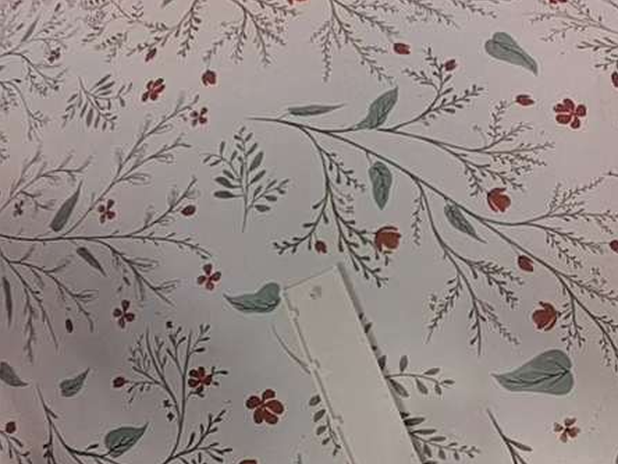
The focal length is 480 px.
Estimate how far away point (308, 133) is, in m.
0.229
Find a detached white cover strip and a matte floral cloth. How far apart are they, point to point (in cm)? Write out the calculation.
Detached white cover strip: pixel (362, 410), depth ≈ 19.6 cm
Matte floral cloth: pixel (536, 144), depth ≈ 20.7 cm
Difference in the image plane ≈ 14.4 cm
Depth difference = 20.7 − 19.6 = 1.1 cm
Distance = √(difference in the image plane² + depth difference²) = √(14.4² + 1.1²) = 14.4 cm
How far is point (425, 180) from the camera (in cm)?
21.3
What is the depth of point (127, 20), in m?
0.279
